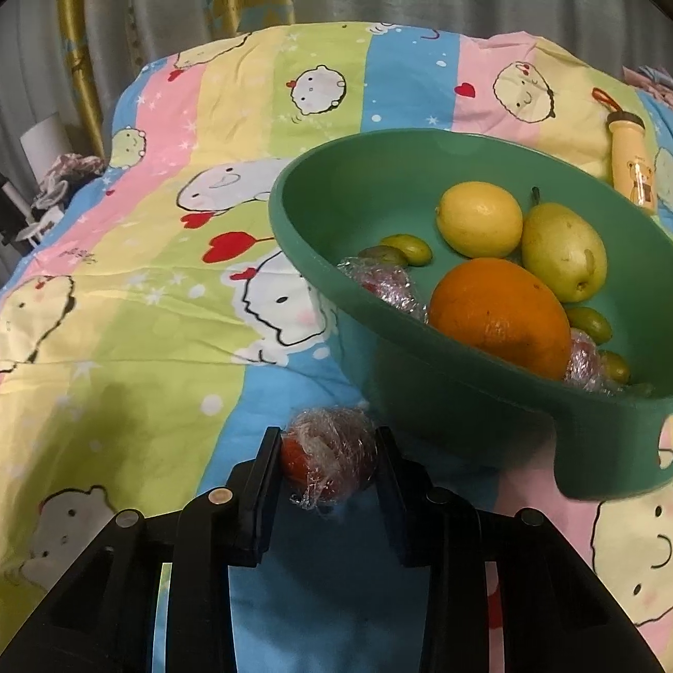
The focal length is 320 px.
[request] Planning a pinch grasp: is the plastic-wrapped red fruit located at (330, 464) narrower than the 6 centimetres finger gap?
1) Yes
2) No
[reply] 1
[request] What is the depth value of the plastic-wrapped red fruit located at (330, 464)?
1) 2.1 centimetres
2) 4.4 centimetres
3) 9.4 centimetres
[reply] 3
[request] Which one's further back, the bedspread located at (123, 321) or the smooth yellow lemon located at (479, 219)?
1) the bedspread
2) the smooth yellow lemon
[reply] 1
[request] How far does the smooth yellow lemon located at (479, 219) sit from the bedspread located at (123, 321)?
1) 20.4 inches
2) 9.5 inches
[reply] 2
